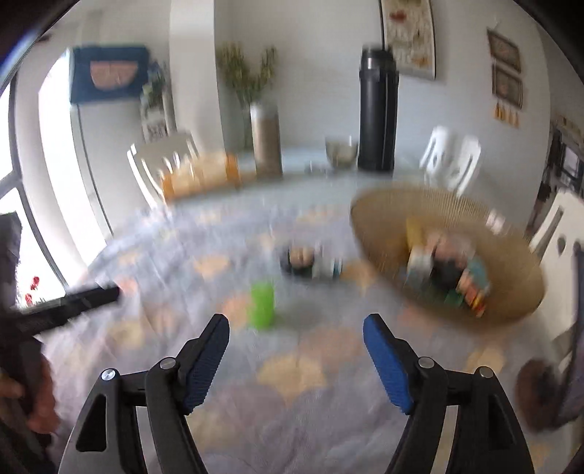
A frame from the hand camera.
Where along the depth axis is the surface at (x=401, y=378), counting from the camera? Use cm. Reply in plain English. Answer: The surface at (x=401, y=378) is at a depth of 6 cm.
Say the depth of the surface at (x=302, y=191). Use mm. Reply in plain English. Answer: Along the camera's viewing axis, the surface at (x=302, y=191) is 481 mm out.
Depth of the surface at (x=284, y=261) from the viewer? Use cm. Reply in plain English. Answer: In camera coordinates, the surface at (x=284, y=261) has a depth of 25 cm.
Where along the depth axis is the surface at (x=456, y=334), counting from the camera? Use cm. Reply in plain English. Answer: From the lens, the surface at (x=456, y=334) is about 18 cm away.
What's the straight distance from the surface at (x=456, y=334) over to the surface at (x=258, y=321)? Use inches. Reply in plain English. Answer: Taking depth into account, the surface at (x=456, y=334) and the surface at (x=258, y=321) are 8 in apart.
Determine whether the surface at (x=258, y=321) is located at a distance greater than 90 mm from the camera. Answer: yep
